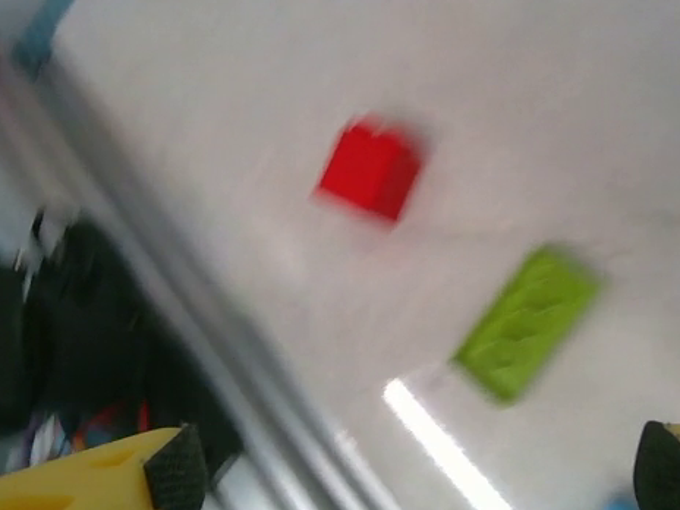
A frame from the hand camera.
[request] In image pixels, stepping by dx = x of the lime brick @ (526, 323) minus x of the red brick @ (368, 169) moves you which way, right or left?
[reply] Right.
[request] Which side of the red brick @ (368, 169), right or left in the image, would need padding to protect it from a sideways knock against the lime brick @ (526, 323)?
[reply] Right.
[request] Using screen coordinates where y increases downward, is the dy needed to move a cursor from the lime brick @ (526, 323) to the red brick @ (368, 169) positive or negative?
[reply] Negative.
[request] In OpenGL-style texture coordinates with v = 0 at the bottom of the image, which has the greater v, the lime brick @ (526, 323) or the red brick @ (368, 169)?
[reply] The red brick.
